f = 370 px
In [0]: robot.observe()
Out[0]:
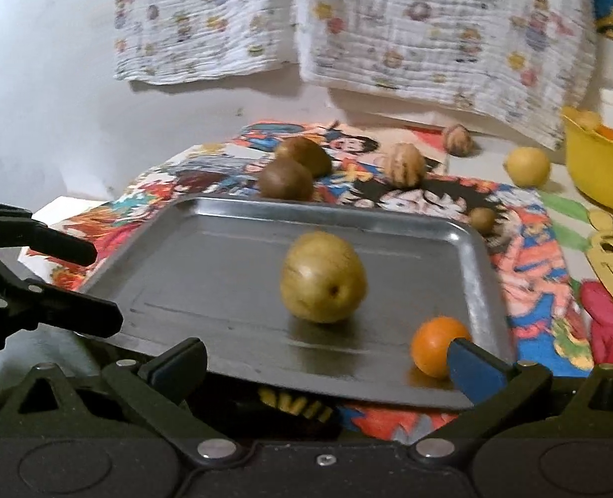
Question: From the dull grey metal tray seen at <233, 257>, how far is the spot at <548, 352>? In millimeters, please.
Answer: 250mm.

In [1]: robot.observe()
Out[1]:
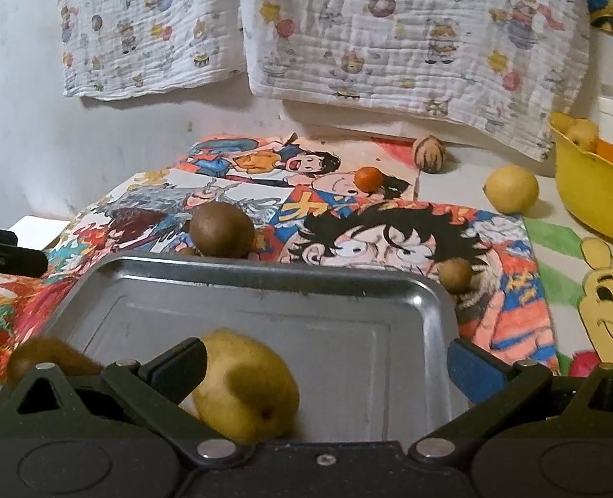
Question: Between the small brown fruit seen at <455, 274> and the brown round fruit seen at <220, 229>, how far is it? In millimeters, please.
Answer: 201mm.

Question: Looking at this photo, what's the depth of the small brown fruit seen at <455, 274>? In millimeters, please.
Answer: 274mm.

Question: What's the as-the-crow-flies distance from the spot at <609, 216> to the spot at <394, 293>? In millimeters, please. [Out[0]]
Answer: 340mm.

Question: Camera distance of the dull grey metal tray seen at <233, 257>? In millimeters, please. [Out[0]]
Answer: 313mm.

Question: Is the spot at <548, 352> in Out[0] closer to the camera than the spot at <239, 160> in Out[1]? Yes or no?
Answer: Yes.

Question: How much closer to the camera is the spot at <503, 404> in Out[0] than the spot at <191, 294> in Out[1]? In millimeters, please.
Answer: 225mm.

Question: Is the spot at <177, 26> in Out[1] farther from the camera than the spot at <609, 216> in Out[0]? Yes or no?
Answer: Yes.

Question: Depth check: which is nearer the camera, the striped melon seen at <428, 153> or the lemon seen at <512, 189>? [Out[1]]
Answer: The lemon.

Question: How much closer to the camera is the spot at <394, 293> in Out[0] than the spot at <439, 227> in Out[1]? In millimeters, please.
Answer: 93mm.

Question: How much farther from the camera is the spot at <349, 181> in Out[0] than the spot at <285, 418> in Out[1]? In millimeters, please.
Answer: 289mm.

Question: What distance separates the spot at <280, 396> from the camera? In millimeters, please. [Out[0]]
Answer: 195mm.

